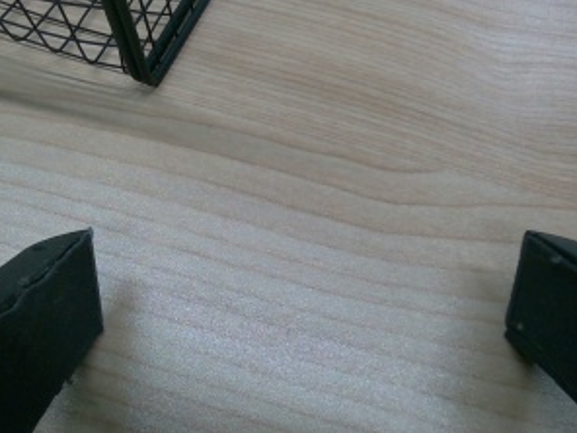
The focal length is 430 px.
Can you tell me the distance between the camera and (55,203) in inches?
4.25

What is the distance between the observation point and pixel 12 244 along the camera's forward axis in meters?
0.102

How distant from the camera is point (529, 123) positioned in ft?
0.412

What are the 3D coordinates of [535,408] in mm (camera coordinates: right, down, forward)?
(52, 40, 91)

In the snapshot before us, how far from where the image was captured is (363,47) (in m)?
0.137

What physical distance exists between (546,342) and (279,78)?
96 mm

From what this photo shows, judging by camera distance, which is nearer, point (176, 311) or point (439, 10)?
point (176, 311)

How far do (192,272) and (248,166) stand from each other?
0.108ft

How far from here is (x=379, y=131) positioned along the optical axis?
12.2cm

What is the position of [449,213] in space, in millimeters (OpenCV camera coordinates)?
(41, -1, 111)

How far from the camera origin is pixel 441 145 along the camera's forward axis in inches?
4.77

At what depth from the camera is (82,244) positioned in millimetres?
74

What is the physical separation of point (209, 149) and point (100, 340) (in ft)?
0.185

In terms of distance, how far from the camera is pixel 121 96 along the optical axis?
12.5 cm

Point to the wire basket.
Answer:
(137, 34)

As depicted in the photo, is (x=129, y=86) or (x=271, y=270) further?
(x=129, y=86)

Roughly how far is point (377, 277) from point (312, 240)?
0.058 ft

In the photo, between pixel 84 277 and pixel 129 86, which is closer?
pixel 84 277
